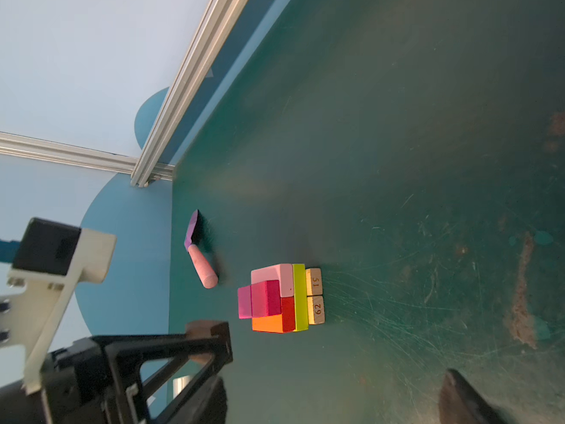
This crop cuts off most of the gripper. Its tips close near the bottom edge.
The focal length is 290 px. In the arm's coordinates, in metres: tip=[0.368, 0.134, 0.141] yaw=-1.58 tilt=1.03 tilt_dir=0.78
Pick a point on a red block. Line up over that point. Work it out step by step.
Red block: pixel (266, 304)
Spot straight below the gripper: (483, 337)
Offset right in the picture ≈ -0.163 m
Offset up in the picture ≈ 0.013 m
Picture right, in the arm's axes = (cos(yaw), sin(yaw)) = (cos(-1.58), sin(-1.58)) = (-0.009, -1.000)
Picture up, in the arm's axes = (-sin(yaw), cos(yaw)) = (1.000, -0.009)
Move = offset right × picture right + offset up × picture up = -0.163 × (-0.009, -1.000) + 0.013 × (1.000, -0.009) = (0.014, 0.163) m
Target = tip + move = (0.368, 0.134) + (0.014, 0.163) = (0.382, 0.297) m
Length of the move = √(0.014² + 0.163²) = 0.164 m
Lined up already (within 0.02 m)? 0.164 ≥ 0.02, so no
